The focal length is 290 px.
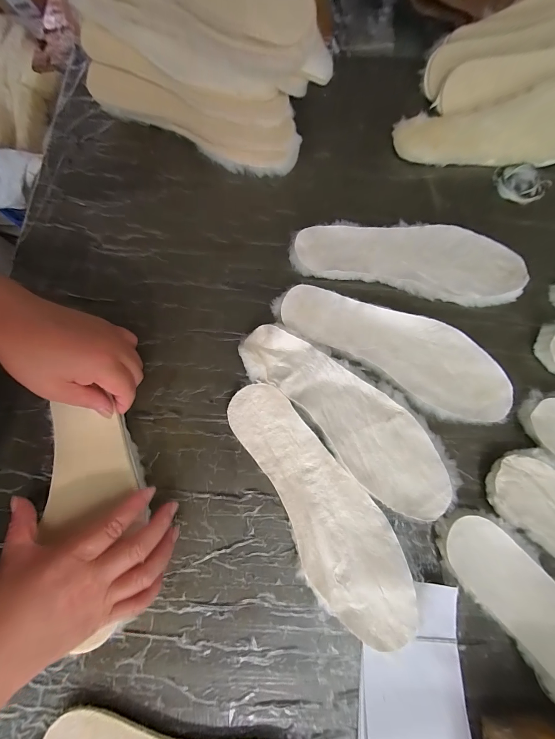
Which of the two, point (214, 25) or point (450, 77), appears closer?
point (214, 25)

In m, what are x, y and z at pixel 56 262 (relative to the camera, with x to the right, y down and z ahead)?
(-0.274, -0.133, 0.365)

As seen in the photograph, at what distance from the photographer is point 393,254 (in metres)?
0.361

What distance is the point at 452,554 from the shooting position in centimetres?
29.2

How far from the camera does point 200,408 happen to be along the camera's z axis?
1.105ft

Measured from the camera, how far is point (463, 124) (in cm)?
39.2

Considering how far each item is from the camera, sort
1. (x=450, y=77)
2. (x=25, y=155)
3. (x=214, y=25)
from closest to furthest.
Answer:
(x=214, y=25) < (x=450, y=77) < (x=25, y=155)

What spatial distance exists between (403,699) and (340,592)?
0.110m

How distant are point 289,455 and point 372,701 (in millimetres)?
237

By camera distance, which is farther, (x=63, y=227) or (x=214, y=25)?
(x=63, y=227)

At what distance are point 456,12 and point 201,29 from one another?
0.421m

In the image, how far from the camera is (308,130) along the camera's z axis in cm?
40.3

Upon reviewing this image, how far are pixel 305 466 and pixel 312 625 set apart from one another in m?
0.151

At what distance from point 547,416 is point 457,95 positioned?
430mm

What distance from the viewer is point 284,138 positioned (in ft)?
1.252

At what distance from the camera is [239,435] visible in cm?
31.9

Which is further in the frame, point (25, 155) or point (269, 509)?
point (25, 155)

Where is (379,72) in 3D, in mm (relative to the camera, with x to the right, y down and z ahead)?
(153, -448, 444)

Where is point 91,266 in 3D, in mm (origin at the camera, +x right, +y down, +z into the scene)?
(-231, -128, 367)

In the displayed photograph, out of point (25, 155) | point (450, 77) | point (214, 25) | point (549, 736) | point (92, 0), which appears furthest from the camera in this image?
point (25, 155)

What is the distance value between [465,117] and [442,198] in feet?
0.366

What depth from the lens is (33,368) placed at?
0.232m

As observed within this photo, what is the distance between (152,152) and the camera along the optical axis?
0.406 m
